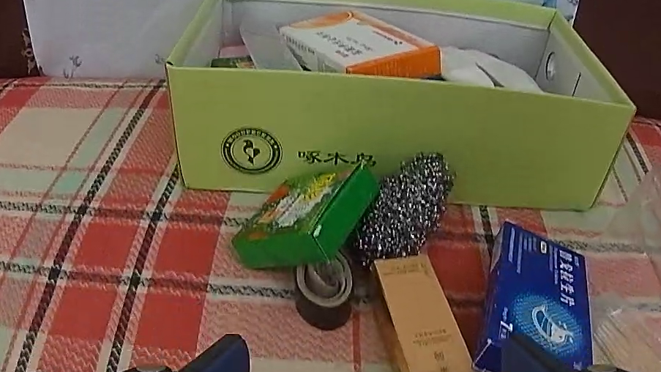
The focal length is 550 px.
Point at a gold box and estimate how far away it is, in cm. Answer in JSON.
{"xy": [430, 337], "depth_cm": 24.4}
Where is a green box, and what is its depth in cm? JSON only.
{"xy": [397, 147], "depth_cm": 31.3}
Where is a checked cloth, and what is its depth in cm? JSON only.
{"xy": [17, 301], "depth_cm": 24.8}
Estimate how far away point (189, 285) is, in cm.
27.7
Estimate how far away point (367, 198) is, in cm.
28.5
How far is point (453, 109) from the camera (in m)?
0.296
